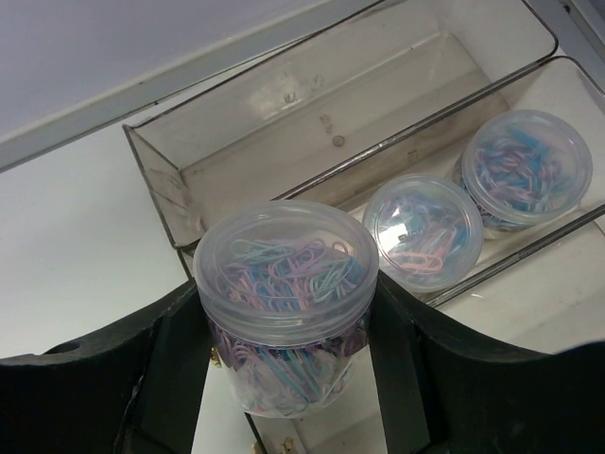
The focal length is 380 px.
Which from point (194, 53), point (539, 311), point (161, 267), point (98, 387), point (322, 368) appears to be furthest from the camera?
point (194, 53)

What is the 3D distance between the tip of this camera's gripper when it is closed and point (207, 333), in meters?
0.038

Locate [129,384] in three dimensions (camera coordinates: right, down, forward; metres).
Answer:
(-0.035, 0.031, 0.075)

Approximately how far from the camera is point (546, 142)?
0.192 m

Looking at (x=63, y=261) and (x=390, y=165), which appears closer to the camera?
(x=390, y=165)

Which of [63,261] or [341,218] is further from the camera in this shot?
[63,261]

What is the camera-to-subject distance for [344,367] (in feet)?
0.401

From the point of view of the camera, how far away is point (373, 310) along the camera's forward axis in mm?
131

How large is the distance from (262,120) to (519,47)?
16.7 centimetres

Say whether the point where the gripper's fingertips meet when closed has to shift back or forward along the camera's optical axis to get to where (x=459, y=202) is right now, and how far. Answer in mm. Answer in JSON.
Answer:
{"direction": "forward", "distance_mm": 37}

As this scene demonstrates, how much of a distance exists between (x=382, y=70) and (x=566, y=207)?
152 millimetres

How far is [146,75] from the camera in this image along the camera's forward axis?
0.294 metres

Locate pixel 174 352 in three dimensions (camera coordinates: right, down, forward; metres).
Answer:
(-0.035, 0.033, 0.100)

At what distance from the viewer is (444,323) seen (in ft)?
0.297

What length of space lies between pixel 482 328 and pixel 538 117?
0.121m

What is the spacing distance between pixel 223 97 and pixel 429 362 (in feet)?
0.653

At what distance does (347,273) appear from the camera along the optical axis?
0.115m

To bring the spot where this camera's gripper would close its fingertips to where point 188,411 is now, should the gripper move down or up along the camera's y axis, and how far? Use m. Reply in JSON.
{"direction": "down", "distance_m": 0.035}

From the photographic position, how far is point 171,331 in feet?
0.319

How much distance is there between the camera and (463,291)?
223mm

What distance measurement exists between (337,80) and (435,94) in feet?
0.225

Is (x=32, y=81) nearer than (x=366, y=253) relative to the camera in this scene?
No

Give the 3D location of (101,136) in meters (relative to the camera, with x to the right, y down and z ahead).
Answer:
(-0.154, -0.070, 0.281)

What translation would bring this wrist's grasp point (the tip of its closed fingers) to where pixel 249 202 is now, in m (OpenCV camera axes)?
(-0.032, -0.037, 0.104)

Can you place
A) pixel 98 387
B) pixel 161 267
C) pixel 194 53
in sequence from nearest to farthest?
pixel 98 387 < pixel 161 267 < pixel 194 53

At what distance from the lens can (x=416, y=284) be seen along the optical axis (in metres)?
0.179

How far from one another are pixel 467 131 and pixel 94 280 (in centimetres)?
26.6
